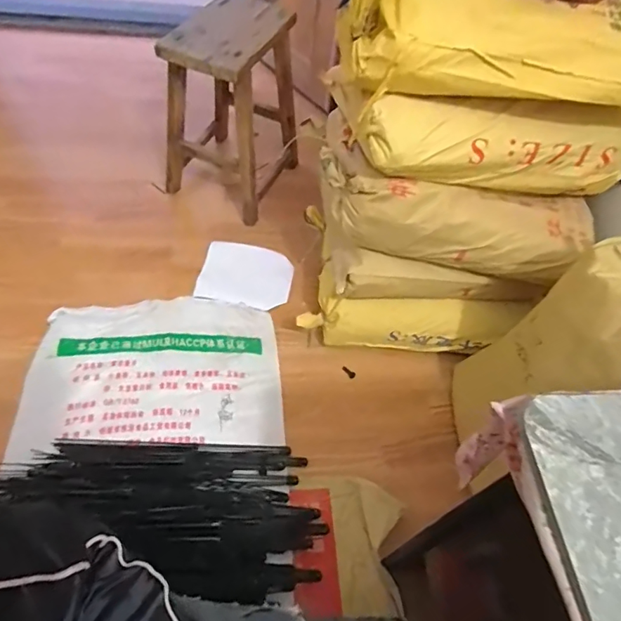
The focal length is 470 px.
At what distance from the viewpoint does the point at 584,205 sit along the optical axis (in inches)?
46.14

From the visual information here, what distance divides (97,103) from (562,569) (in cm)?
242.1

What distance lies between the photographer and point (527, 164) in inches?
38.37

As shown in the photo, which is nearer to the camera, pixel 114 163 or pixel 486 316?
pixel 486 316

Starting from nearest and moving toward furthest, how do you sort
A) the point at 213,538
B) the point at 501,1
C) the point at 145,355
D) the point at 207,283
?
the point at 501,1 → the point at 213,538 → the point at 145,355 → the point at 207,283

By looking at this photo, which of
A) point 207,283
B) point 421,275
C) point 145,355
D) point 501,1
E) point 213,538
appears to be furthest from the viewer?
point 207,283

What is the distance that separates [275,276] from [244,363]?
31.1 centimetres

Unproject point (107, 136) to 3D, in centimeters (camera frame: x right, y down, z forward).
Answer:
(-86.1, -73.9, 200.3)

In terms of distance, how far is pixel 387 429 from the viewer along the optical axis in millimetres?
1240

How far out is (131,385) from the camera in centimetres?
124.0

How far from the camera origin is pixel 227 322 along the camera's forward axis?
137.7 cm

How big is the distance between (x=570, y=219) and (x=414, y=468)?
71.2cm

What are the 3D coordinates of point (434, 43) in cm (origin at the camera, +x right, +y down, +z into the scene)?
(21.2, -45.7, 80.7)

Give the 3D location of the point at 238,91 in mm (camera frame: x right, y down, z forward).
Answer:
(-202, -614, 1324)

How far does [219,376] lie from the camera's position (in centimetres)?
128.0

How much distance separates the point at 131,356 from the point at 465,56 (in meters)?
1.05

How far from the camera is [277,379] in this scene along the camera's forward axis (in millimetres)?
1272

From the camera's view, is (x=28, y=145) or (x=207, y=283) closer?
(x=207, y=283)

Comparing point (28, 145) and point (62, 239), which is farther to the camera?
point (28, 145)

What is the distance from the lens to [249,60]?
127.0 centimetres

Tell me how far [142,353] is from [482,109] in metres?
1.02

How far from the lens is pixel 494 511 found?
3.452 feet

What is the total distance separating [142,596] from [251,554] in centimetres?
82.6
